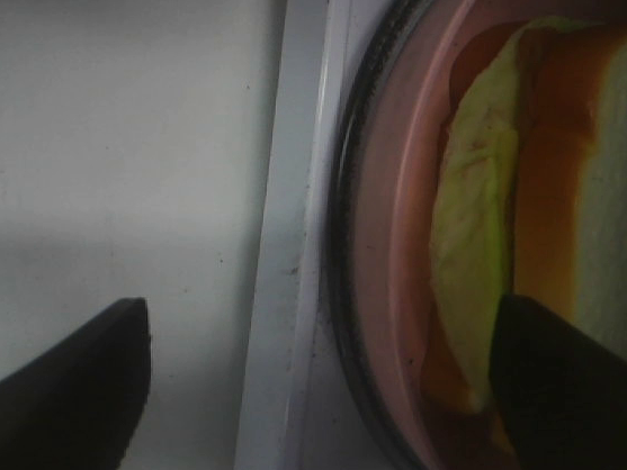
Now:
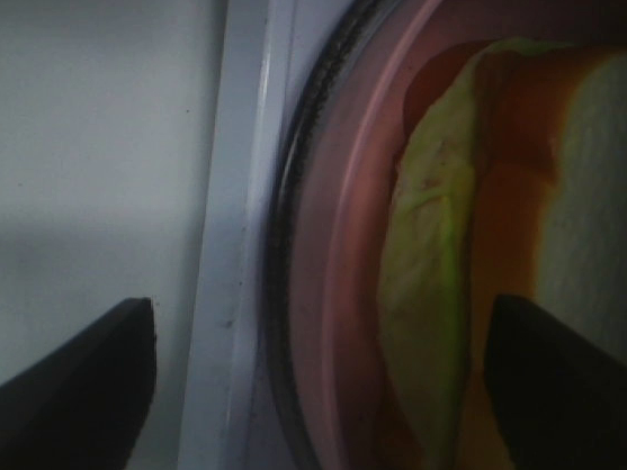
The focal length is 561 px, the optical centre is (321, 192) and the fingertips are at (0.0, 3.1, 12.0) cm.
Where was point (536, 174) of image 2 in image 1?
[575, 134]
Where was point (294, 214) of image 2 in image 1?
[356, 173]
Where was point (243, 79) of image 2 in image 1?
[304, 57]
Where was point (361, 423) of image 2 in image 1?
[412, 363]
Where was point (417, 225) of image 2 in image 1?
[465, 182]
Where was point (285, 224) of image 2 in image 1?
[347, 181]
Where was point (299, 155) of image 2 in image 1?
[359, 121]
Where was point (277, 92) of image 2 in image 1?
[337, 66]
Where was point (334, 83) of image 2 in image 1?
[389, 57]
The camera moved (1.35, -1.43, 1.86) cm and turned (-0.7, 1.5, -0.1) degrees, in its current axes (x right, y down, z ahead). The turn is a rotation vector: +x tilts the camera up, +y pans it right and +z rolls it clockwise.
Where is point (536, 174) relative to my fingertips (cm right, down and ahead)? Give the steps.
Same point in image 1: (575, 134)
Lens distortion: small
Corrected for the turn = (575, 134) rotated by (0.7, -1.5, 0.1) degrees = (558, 128)
Parallax in y = 128 − 174 = -46 px
Pixels from centre = 128 − 192 = -64 px
Depth = (focal length × move down − pixels from centre × move ahead) ÷ parallax = (561 × (-1.43) − (-64) × 1.86) ÷ (-46) = (-802.23 − (-119.04)) ÷ (-46) = -683.19 ÷ (-46) = 14.9 cm
Right of the camera = (x − centre x) × depth ÷ focal length = (536 − 321) × 14.9 ÷ 561 = 5.7 cm
Down from the camera = (y − centre y) × depth ÷ focal length = (174 − 192) × 14.9 ÷ 561 = -0.5 cm
From the fingertips = (right, down, depth) − fingertips = (5.7, -0.5, 14.9) − (0.0, 3.1, 12.0) = (5.7, -3.6, 2.9) cm
Is that point where the fingertips would close? no
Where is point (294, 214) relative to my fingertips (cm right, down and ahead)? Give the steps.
Same point in image 1: (356, 173)
Lens distortion: small
Corrected for the turn = (356, 173) rotated by (0.7, -1.5, 0.1) degrees = (341, 166)
Parallax in y = 166 − 214 = -48 px
Pixels from centre = 166 − 192 = -26 px
Depth = (focal length × move down − pixels from centre × move ahead) ÷ parallax = (561 × (-1.43) − (-26) × 1.86) ÷ (-48) = (-802.23 − (-48.36)) ÷ (-48) = -753.87 ÷ (-48) = 15.7 cm
Right of the camera = (x − centre x) × depth ÷ focal length = (294 − 321) × 15.7 ÷ 561 = -0.8 cm
Down from the camera = (y − centre y) × depth ÷ focal length = (214 − 192) × 15.7 ÷ 561 = 0.6 cm
From the fingertips = (right, down, depth) − fingertips = (-0.8, 0.6, 15.7) − (0.0, 3.1, 12.0) = (-0.8, -2.5, 3.7) cm
Is that point where the fingertips would close? no
